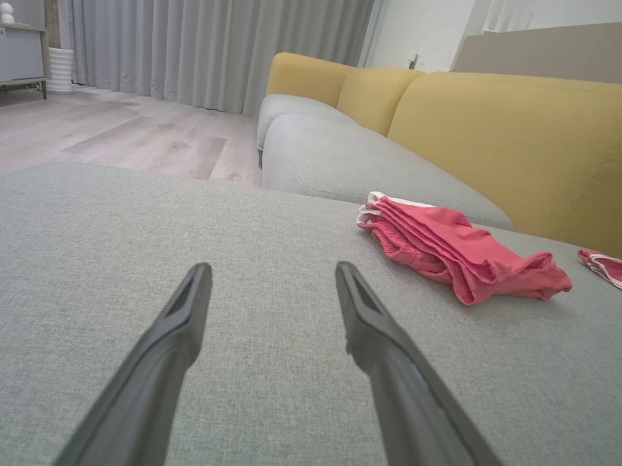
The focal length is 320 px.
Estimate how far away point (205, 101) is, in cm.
355.3
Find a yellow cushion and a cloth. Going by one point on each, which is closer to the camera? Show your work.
Yellow cushion: at (373, 88), depth ≈ 195.7 cm
Cloth: at (425, 233), depth ≈ 30.1 cm
Comparison: 30.1 < 195.7
Answer: cloth
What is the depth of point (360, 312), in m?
0.08
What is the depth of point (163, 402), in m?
0.07
